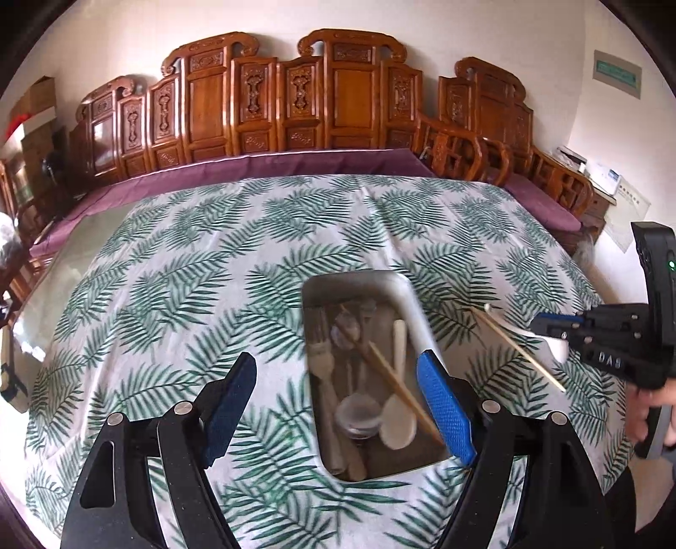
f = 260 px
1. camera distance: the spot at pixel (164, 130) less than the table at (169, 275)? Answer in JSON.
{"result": false}
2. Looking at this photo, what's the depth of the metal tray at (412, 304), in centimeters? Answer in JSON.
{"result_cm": 27.5}
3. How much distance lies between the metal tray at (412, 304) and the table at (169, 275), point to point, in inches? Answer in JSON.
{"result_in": 14.1}
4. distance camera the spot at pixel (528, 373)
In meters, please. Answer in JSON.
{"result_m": 0.258}
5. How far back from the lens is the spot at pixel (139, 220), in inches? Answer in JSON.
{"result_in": 18.5}
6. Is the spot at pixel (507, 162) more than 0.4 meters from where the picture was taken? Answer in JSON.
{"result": true}
